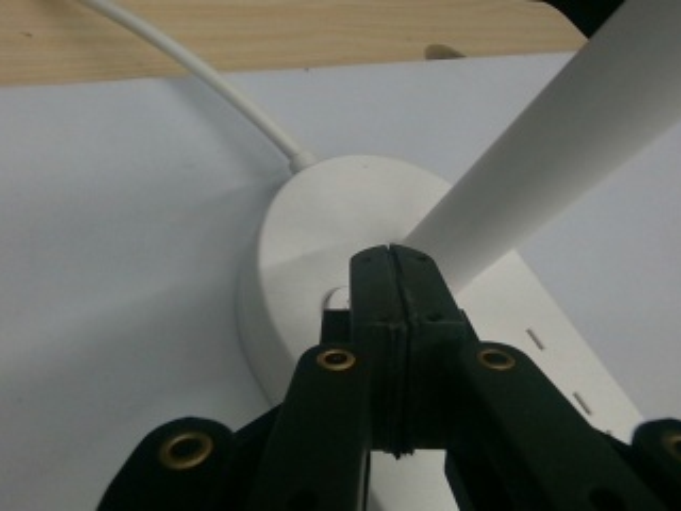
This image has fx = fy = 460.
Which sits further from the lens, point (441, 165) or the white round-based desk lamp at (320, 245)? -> point (441, 165)
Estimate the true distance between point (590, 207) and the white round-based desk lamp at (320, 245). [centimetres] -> 20.1
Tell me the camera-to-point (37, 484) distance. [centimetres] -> 10.8
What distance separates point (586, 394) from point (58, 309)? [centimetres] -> 16.1
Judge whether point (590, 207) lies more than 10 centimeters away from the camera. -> Yep.
